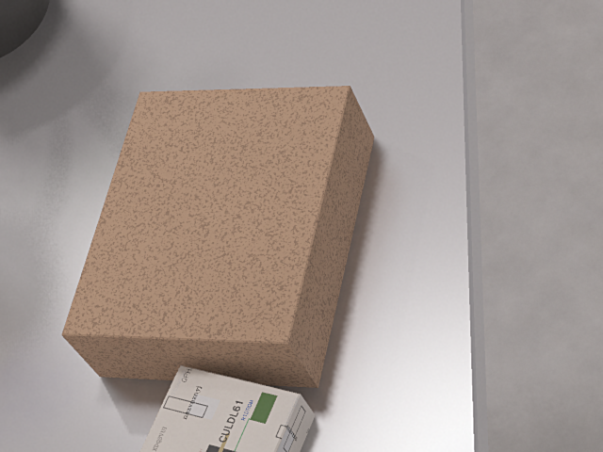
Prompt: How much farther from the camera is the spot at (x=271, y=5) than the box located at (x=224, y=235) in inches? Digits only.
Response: 6.4

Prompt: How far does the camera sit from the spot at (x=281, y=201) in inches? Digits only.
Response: 33.6

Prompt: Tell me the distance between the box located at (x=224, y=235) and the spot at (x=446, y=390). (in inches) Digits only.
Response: 5.9

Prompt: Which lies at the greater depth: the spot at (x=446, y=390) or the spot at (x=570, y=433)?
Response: spot at (x=570, y=433)

